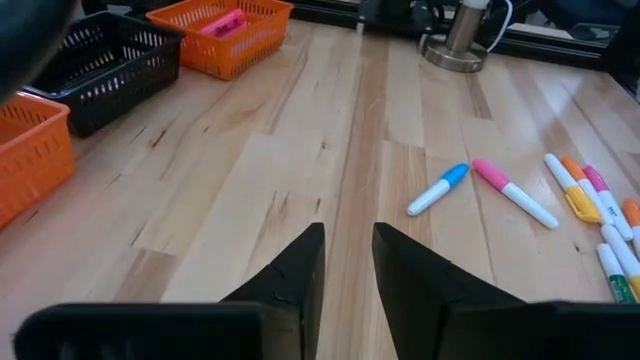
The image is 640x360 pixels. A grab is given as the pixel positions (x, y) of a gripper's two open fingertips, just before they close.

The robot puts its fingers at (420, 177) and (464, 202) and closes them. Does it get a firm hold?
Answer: Yes

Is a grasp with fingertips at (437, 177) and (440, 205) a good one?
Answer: No

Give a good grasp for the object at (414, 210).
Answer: [[422, 180], [456, 202]]

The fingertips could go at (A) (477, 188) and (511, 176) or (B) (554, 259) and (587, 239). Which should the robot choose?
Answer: A

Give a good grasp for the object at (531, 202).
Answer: [[491, 200], [523, 186]]

